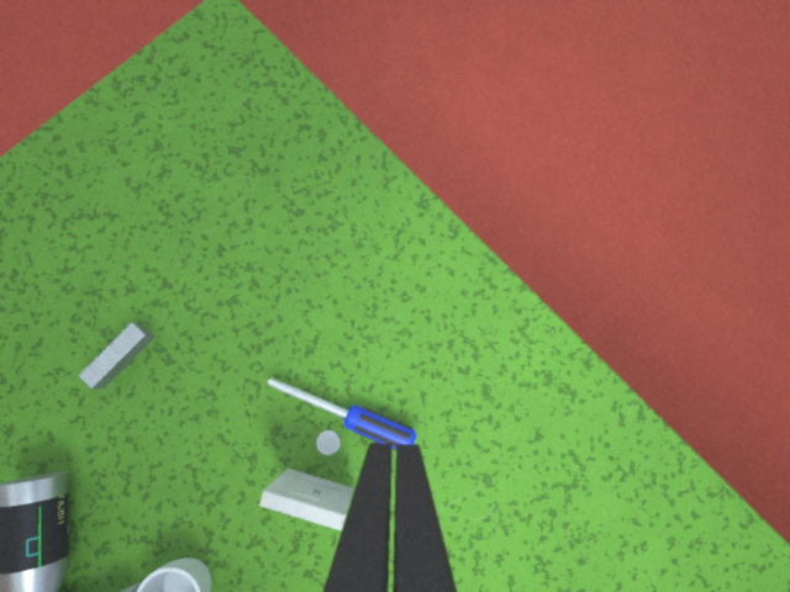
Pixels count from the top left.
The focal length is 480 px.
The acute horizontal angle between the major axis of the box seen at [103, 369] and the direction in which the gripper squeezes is 50 degrees.
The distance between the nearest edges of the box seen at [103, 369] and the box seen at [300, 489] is 16 cm.
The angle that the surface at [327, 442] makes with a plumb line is 90 degrees.
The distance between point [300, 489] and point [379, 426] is 8 cm.
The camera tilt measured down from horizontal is 80 degrees.
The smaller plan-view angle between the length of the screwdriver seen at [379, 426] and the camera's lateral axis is 23 degrees.
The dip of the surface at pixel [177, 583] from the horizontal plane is 0 degrees.
